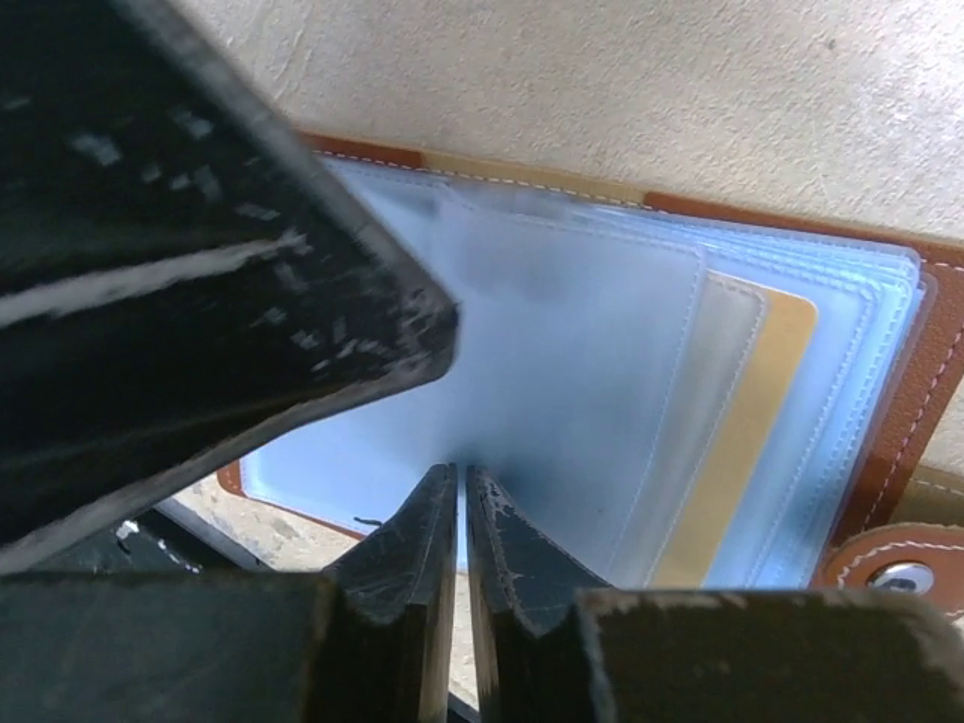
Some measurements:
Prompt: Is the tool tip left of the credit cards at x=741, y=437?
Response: yes

